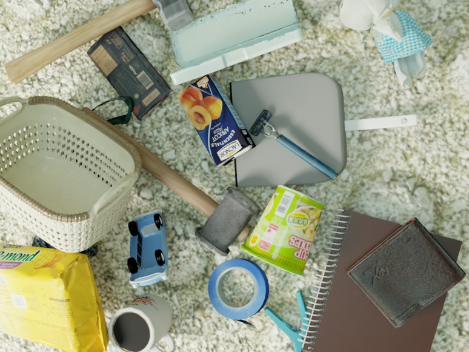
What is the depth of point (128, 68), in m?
0.897
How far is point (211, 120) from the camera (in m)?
0.824
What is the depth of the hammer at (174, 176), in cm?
86.6
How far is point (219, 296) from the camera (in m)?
0.840
